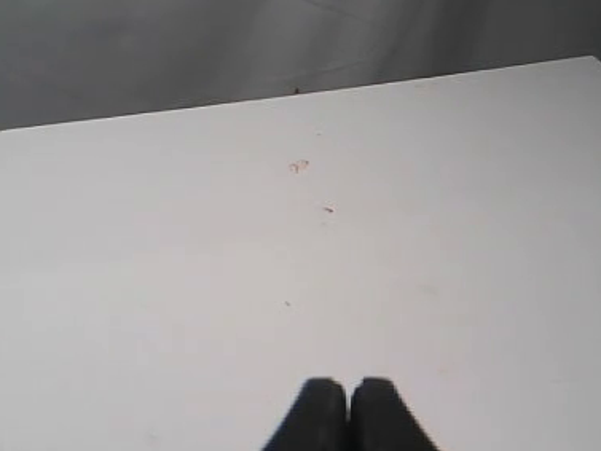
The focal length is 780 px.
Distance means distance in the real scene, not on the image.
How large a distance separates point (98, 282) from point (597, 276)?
0.284m

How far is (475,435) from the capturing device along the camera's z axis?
33.8 centimetres

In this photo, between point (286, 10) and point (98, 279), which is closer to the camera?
point (98, 279)

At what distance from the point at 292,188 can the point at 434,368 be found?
8.03 inches

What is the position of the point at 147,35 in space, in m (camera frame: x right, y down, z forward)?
(-0.177, -0.220, 0.935)

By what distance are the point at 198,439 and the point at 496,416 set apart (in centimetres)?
13.4

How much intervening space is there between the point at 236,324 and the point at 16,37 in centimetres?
62.7

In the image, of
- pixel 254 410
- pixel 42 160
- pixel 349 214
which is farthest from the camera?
pixel 42 160

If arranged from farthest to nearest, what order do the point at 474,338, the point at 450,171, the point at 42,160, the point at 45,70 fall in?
1. the point at 45,70
2. the point at 42,160
3. the point at 450,171
4. the point at 474,338

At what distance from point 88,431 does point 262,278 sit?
13.5 cm

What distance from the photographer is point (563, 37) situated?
3.267 feet

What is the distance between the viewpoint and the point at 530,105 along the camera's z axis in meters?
0.622

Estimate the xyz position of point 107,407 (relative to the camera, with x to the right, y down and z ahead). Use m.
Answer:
(-0.091, 0.086, 0.376)

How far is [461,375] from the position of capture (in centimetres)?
37.1

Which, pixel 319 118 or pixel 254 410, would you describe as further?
pixel 319 118

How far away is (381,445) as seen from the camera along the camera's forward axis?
92mm

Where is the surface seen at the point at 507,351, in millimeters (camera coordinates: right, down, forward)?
(102, 62, 382)

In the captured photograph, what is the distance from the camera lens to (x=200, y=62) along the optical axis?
959 mm

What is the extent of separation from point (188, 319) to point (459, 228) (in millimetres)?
174

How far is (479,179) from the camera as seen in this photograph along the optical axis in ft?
1.743

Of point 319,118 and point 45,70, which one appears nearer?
point 319,118

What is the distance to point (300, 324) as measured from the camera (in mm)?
416

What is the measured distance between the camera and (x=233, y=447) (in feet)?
1.137
